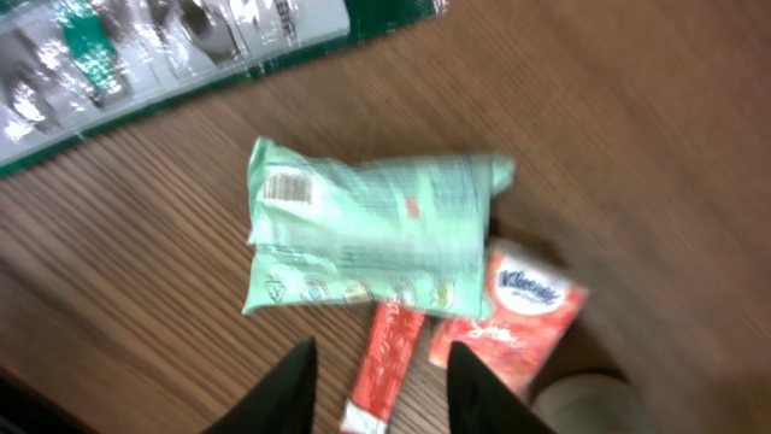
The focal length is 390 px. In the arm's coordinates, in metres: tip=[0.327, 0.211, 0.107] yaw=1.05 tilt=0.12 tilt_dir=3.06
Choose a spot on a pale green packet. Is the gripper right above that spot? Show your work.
Pale green packet: pixel (370, 229)
Spot straight below the gripper: (392, 237)
Gap right in the image: about -0.010 m
Gap up in the image: about 0.003 m
Image right, in the arm's axes = (cos(yaw), sin(yaw)) = (cos(1.05), sin(1.05)) = (0.498, 0.867)
Image up, in the arm's axes = (-sin(yaw), cos(yaw)) = (-0.867, 0.498)
Move = gap right * image right + gap up * image up = -0.010 * (0.498, 0.867) + 0.003 * (-0.867, 0.498) = (-0.008, -0.007) m
New position = tip + move = (0.327, 0.211) + (-0.008, -0.007) = (0.319, 0.204) m
Length of the move = sqrt((-0.008)^2 + (-0.007)^2) = 0.011 m
Lined up (within 0.02 m)? 0.011 < 0.02, so yes
